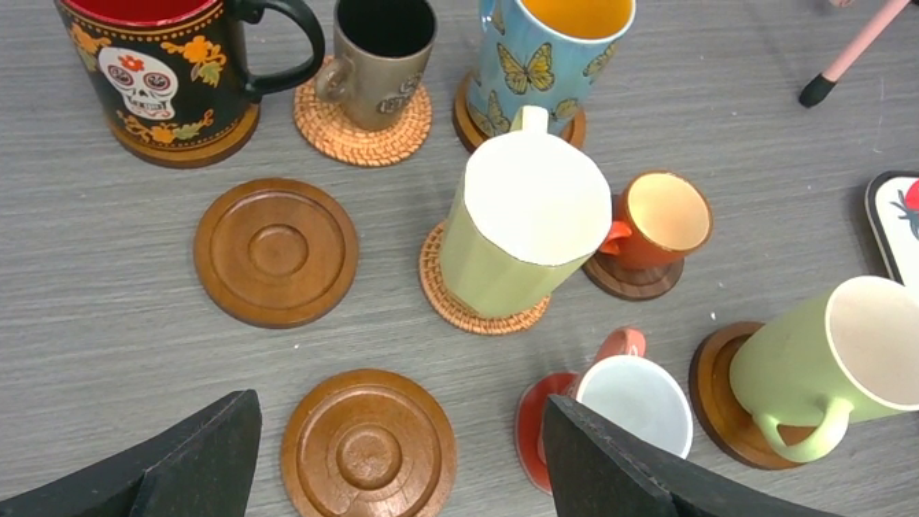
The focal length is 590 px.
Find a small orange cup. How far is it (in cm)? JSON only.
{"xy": [663, 211], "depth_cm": 40.0}
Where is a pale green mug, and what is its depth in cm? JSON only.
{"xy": [868, 350], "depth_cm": 37.7}
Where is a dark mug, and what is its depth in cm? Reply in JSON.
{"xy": [161, 48], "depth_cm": 32.5}
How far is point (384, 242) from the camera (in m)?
0.43
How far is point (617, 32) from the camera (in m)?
0.38
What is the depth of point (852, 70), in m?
0.57
